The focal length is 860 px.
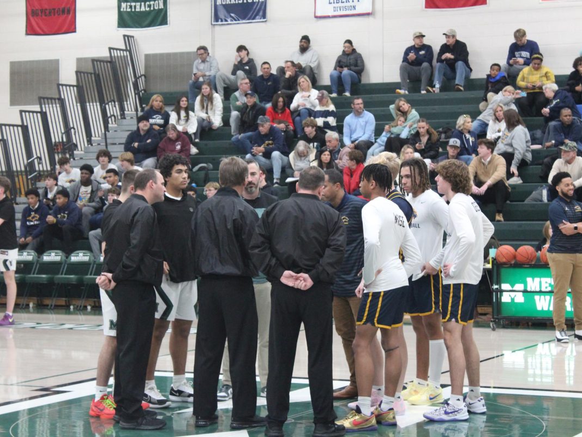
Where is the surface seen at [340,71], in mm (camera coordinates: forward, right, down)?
(18870, 1078, -3218)

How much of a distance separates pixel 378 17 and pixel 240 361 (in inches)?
584

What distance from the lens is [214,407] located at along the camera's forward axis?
6.00 meters

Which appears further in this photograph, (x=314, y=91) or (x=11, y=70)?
(x=11, y=70)

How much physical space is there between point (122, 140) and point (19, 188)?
283 cm

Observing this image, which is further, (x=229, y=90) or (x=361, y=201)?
(x=229, y=90)

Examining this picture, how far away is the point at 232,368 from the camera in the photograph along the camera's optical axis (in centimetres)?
594

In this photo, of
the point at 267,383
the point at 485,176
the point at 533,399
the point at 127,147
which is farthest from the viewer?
the point at 127,147

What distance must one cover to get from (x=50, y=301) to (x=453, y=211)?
11116 millimetres

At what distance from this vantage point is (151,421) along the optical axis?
19.5 ft

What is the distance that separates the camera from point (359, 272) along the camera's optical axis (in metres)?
6.42

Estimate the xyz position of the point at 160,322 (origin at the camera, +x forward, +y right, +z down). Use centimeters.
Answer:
(667, -102, 81)

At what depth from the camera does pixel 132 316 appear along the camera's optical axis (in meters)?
5.93

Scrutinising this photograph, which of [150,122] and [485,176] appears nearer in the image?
[485,176]

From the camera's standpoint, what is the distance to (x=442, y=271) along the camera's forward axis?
6288 mm

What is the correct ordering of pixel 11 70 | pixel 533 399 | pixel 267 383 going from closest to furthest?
1. pixel 267 383
2. pixel 533 399
3. pixel 11 70

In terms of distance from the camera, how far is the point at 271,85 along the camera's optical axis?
18.6 m

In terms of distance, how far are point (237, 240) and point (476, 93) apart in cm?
1259

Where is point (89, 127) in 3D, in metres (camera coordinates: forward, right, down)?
(19.60, -4.61, -2.08)

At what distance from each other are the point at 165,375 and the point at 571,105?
32.3 feet

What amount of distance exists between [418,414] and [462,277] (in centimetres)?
108

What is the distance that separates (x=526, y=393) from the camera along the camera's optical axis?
7.18m

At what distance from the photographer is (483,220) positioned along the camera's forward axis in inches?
277
